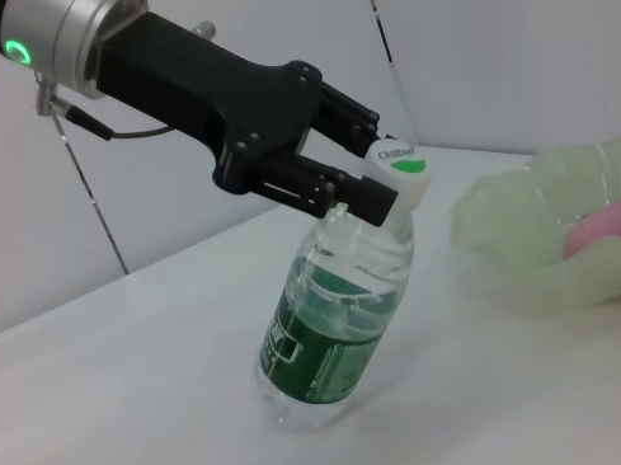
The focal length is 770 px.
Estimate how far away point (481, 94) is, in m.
0.85
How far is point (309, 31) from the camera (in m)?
0.94
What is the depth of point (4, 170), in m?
0.82
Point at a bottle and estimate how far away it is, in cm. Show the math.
Pixel: (347, 280)
Endpoints: (295, 260), (395, 310)
Size in the image = √((395 - 295)² + (310 - 260)²) = 112 px
Real size ≈ 5.6 cm
Depth = focal length × real size / size in the image = 770 × 5.6 / 112 = 38.5 cm
